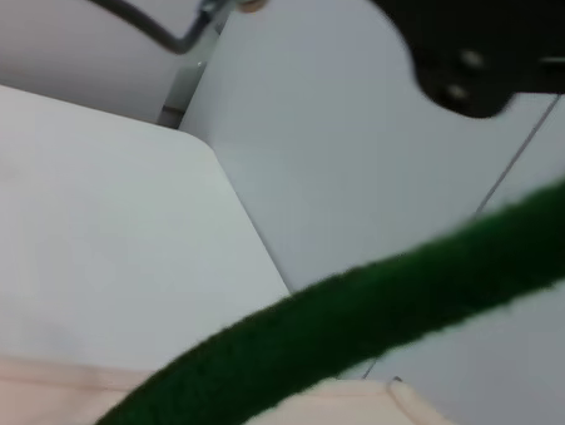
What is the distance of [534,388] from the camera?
39.0cm

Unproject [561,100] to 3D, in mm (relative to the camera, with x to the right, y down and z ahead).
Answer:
(142, -57, 397)

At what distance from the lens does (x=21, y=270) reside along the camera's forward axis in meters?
0.44

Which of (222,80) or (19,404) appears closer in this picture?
(19,404)

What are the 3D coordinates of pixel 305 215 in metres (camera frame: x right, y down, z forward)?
(0.017, 0.002, 0.567)

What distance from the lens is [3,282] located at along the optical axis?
424 mm

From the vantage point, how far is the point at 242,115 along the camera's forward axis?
2.181 ft

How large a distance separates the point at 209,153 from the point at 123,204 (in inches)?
6.17

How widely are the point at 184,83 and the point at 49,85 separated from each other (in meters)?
0.13

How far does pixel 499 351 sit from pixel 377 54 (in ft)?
0.70

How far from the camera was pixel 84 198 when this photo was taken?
1.758 feet

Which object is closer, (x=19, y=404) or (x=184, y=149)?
(x=19, y=404)

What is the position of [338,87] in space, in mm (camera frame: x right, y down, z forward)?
(41, -91, 550)

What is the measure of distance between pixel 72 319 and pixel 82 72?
33.1 cm

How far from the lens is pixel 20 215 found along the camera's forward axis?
0.49 metres

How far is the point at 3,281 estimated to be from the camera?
425 mm

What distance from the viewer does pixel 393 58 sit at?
0.50m

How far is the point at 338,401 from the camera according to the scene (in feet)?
1.50

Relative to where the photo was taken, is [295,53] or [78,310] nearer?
[78,310]

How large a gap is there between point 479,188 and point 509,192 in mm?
20

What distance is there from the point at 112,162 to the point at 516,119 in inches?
12.53
